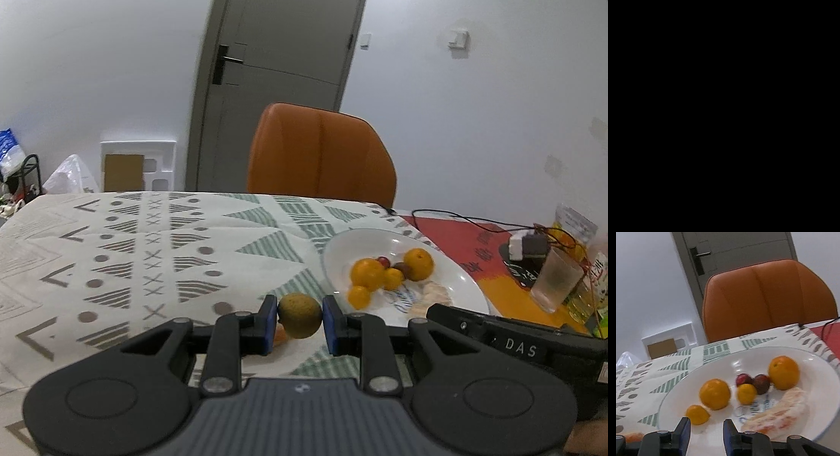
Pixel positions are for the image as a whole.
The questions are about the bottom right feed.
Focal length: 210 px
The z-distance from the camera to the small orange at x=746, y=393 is 249 millimeters.
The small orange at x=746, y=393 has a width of 25 millimeters.
